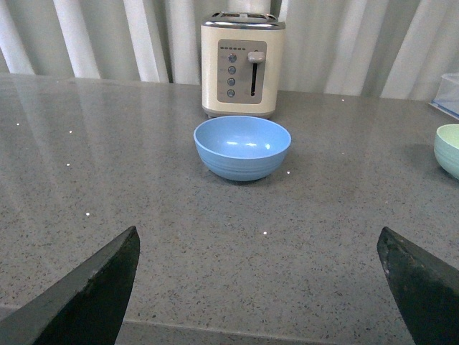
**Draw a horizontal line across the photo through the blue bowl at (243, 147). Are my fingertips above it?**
No

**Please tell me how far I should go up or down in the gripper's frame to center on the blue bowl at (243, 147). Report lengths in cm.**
Down 12.3 cm

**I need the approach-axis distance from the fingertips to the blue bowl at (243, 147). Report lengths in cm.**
About 35.2 cm

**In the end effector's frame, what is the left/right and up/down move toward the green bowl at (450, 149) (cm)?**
Right 30.4 cm and down 9.7 cm

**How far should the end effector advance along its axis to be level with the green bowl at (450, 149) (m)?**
About 0.288 m

